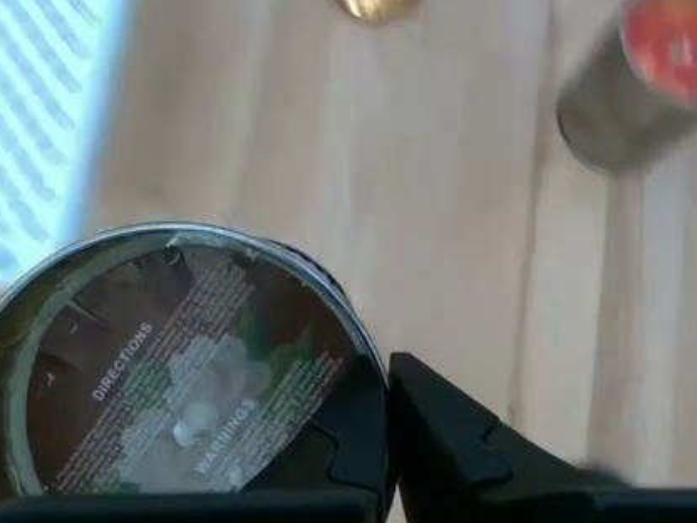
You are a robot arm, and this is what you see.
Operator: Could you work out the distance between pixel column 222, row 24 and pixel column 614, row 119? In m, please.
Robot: About 0.265 m.
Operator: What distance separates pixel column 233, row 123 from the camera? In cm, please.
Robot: About 36.9 cm.
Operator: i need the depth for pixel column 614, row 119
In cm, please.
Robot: About 29.8 cm.
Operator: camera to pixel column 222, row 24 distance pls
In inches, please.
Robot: About 15.2 in.
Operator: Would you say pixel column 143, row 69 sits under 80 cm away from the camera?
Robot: Yes.
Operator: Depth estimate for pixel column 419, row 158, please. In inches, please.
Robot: About 14.1 in.
